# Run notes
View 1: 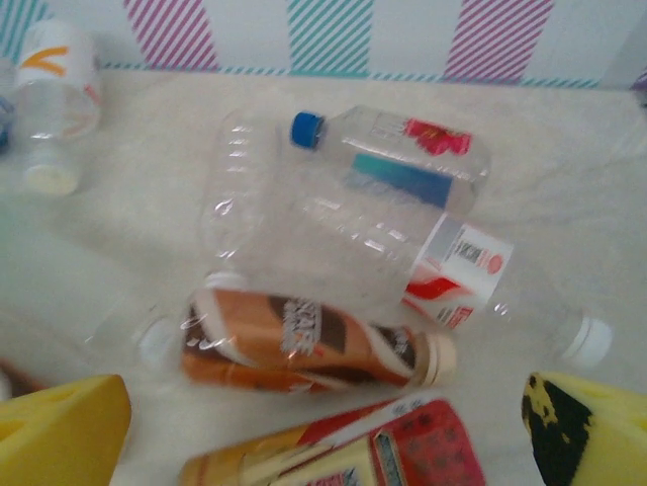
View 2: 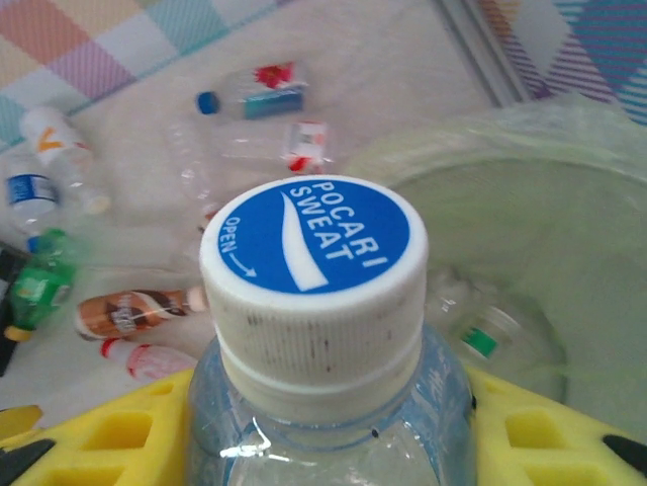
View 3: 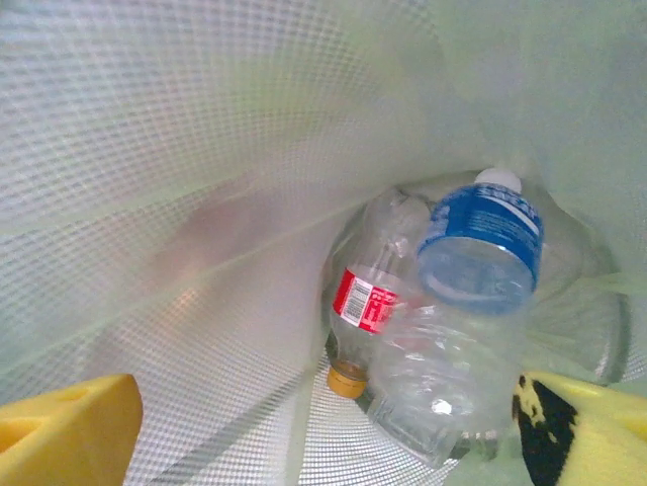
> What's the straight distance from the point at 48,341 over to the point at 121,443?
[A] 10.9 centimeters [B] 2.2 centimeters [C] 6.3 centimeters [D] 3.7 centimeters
C
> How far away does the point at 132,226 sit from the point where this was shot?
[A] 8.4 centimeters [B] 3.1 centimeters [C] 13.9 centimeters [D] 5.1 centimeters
C
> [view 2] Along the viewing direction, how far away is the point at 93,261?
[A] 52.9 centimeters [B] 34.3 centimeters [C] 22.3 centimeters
A
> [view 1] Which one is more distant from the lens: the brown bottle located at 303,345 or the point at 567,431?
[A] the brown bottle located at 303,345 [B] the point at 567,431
A
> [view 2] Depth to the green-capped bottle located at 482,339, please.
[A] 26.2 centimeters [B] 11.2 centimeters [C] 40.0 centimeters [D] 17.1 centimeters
C
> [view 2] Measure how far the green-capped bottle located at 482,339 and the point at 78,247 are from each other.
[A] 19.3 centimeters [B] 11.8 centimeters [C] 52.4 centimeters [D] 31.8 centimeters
C
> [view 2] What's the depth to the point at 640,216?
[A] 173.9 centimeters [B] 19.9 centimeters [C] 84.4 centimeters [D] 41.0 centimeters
B
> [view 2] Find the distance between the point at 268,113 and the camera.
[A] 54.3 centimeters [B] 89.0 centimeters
A
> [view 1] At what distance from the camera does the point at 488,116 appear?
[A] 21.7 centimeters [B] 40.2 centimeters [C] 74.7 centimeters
B
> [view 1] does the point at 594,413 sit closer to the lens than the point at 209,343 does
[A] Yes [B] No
A
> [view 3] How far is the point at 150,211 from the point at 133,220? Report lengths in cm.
0.7 centimeters
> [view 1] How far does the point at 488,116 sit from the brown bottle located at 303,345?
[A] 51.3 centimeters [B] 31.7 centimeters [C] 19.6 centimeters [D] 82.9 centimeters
B
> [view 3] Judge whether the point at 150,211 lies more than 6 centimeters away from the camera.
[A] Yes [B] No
A
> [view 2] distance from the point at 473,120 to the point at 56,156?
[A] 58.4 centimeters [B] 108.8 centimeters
A
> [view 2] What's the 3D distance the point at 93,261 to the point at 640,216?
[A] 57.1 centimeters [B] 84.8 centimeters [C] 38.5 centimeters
A
